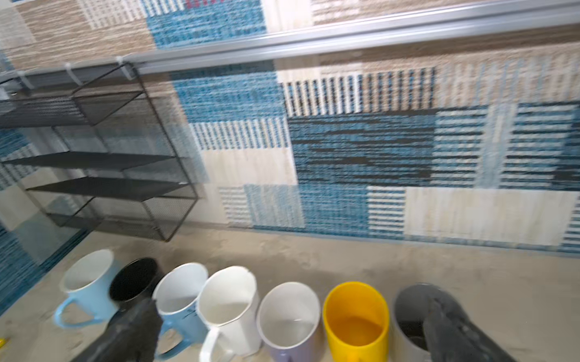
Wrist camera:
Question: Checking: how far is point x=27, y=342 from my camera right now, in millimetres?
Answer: 534 millimetres.

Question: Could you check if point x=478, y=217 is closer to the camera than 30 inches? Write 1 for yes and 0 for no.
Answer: 1

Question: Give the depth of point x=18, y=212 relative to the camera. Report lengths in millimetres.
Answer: Looks like 670 millimetres.

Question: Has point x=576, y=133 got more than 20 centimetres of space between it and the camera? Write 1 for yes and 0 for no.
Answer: 1

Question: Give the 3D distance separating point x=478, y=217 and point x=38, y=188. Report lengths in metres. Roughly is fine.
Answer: Around 0.90 metres.

